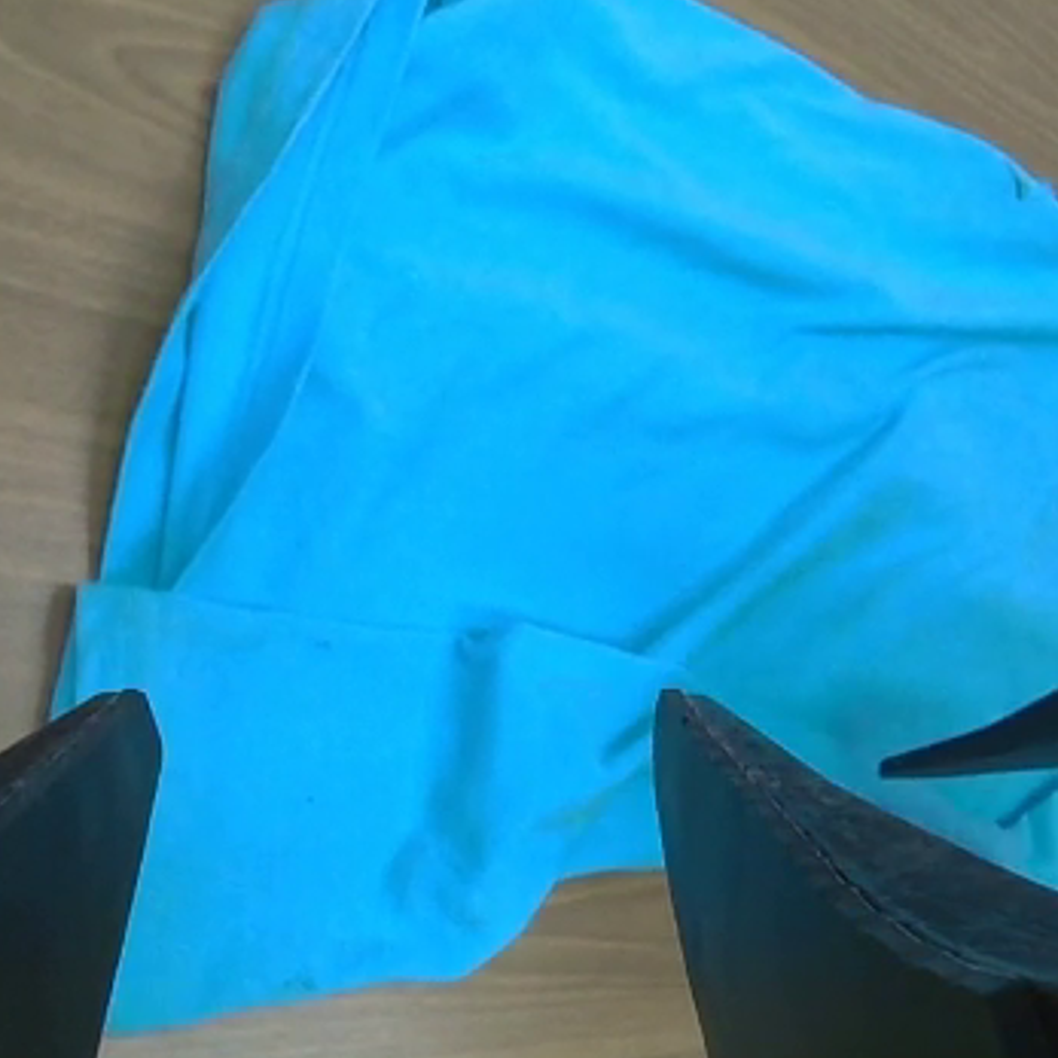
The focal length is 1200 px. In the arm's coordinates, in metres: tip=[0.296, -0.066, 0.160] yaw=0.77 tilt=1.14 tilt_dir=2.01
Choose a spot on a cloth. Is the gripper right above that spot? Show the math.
Cloth: at (614, 361)
Spot straight below the gripper: (51, 734)
Gap right in the image ≈ 0.171 m
Gap up in the image ≈ 0.118 m
Image right, in the arm's axes = (cos(yaw), sin(yaw)) = (cos(0.77), sin(0.77)) = (0.718, 0.696)
Image up, in the arm's axes = (-sin(yaw), cos(yaw)) = (-0.696, 0.718)
Move = gap right × image right + gap up × image up = 0.171 × (0.718, 0.696) + 0.118 × (-0.696, 0.718) = (0.041, 0.204) m
Goal = tip + move = (0.296, -0.066) + (0.041, 0.204) = (0.337, 0.138) m
Length of the move = √(0.041² + 0.204²) = 0.208 m
Lined up (within 0.02 m)? 0.208 ≥ 0.02, so no
